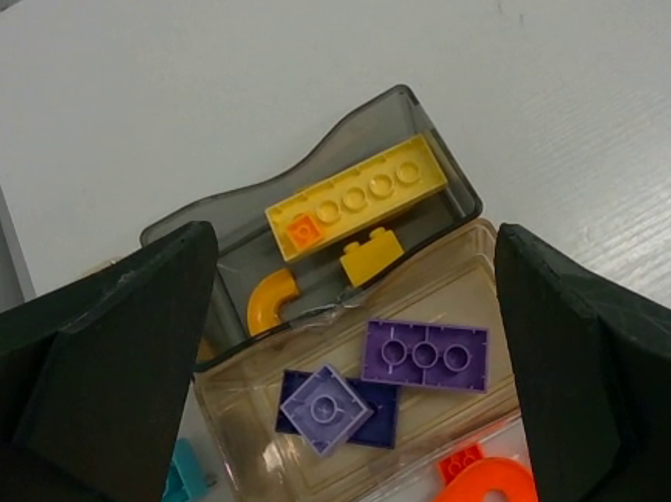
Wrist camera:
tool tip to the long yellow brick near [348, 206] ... 0.173 m
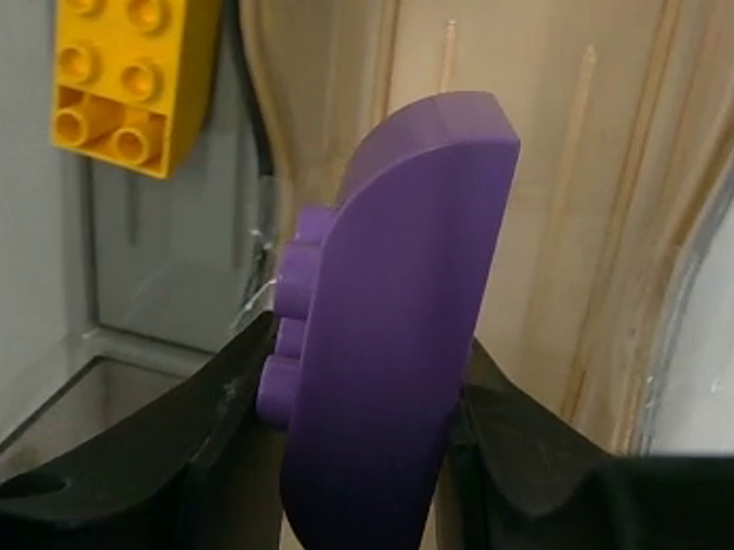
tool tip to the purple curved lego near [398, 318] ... 0.056 m
